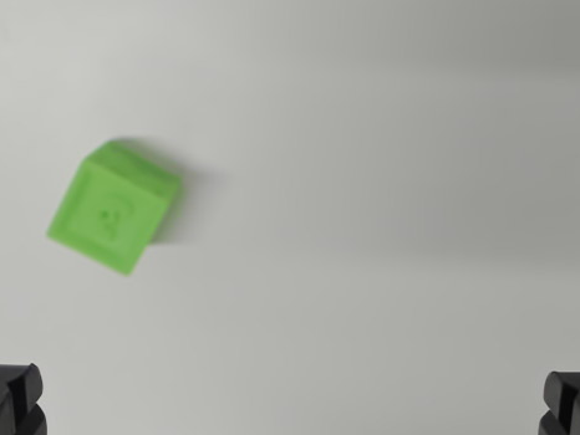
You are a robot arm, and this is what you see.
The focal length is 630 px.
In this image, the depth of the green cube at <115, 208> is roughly 38cm.
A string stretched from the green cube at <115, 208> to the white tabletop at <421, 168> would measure 20cm.
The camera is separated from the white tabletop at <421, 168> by 42cm.
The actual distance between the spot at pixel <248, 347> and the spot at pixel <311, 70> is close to 20cm.
